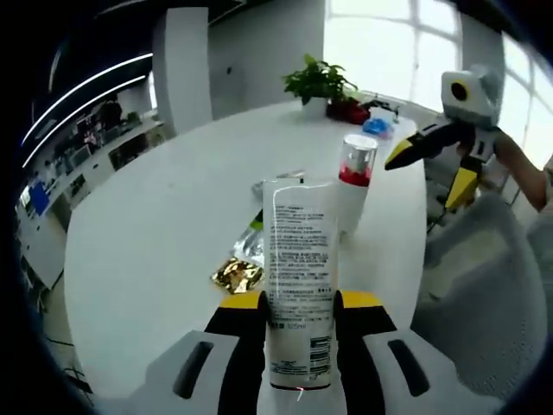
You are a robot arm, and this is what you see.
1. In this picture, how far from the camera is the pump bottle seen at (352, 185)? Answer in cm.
19.7 cm.
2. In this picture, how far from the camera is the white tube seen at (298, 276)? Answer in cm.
10.6 cm.
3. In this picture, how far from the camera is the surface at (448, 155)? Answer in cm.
94.9 cm.
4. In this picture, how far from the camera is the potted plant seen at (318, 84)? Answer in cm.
74.5 cm.
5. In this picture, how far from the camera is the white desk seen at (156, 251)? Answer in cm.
26.0 cm.
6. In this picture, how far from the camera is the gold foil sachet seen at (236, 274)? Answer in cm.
24.0 cm.
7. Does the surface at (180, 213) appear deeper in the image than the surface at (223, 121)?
No.
